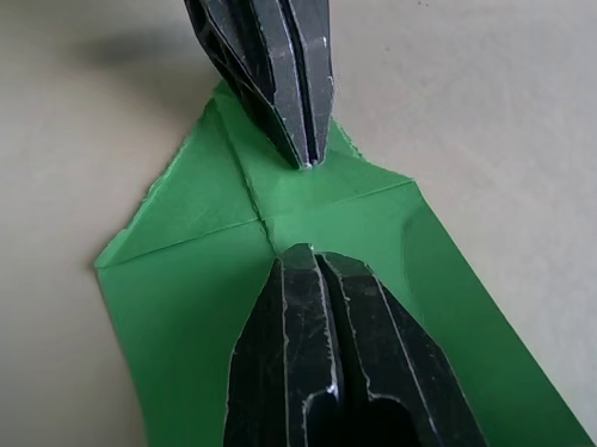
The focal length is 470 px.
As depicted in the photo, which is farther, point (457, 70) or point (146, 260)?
point (457, 70)

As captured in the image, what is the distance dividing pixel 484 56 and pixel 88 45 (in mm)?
118

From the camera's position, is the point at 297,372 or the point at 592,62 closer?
the point at 297,372

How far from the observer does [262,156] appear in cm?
11.8

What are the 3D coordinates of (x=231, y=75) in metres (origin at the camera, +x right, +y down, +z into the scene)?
(-0.017, -0.037, 0.114)

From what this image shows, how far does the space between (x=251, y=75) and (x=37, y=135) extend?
5.6cm

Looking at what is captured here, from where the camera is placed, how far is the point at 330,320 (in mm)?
71

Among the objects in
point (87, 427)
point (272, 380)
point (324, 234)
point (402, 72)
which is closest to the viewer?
point (272, 380)

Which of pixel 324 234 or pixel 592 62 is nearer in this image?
pixel 324 234

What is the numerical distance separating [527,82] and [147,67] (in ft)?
0.365

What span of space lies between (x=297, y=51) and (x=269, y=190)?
3.3 cm

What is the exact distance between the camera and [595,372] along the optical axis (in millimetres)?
96

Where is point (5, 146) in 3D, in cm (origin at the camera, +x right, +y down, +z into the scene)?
(-7.2, -1.9, 11.1)

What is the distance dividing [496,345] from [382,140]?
5.7cm

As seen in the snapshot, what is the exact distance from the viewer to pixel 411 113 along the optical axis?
129mm

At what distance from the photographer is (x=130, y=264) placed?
10.3cm

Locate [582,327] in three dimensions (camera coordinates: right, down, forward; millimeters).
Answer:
(61, 22, 101)

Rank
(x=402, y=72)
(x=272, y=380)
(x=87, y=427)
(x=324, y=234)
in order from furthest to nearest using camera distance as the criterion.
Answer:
1. (x=402, y=72)
2. (x=324, y=234)
3. (x=87, y=427)
4. (x=272, y=380)

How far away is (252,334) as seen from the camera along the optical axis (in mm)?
70

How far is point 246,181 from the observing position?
11.5 centimetres

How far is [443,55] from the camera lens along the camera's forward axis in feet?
0.466

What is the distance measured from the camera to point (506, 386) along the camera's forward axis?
9.3 centimetres

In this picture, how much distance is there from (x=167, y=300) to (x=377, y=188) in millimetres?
56
